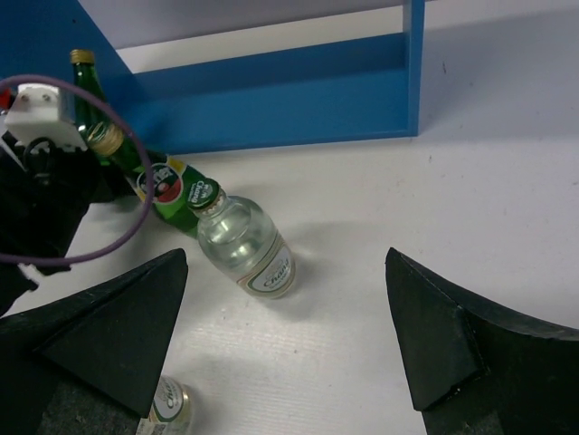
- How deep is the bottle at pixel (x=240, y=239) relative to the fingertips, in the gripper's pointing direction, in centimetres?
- ~8.5 cm
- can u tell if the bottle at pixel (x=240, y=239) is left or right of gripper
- Left
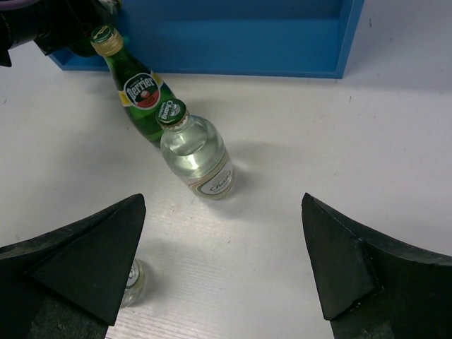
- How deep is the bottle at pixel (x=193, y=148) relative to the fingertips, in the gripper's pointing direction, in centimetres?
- ~10.0 cm
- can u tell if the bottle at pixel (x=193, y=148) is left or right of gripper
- Left
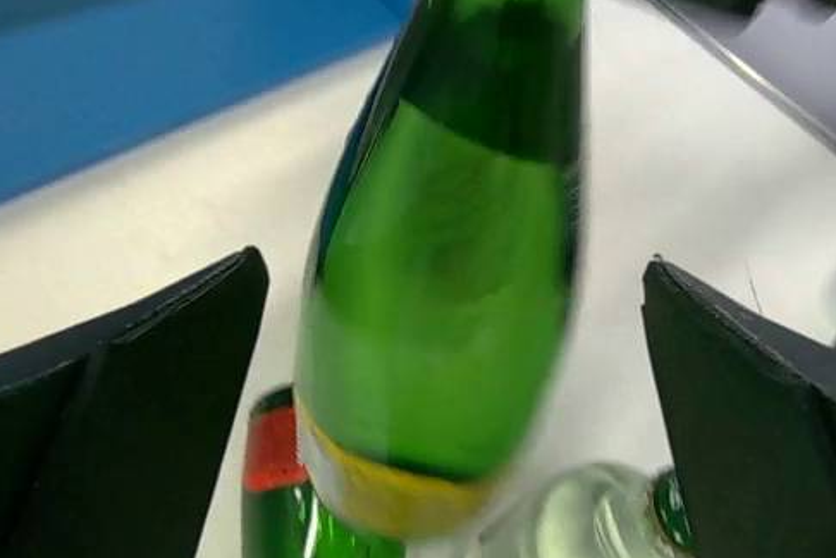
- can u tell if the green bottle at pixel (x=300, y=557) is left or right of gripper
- Left
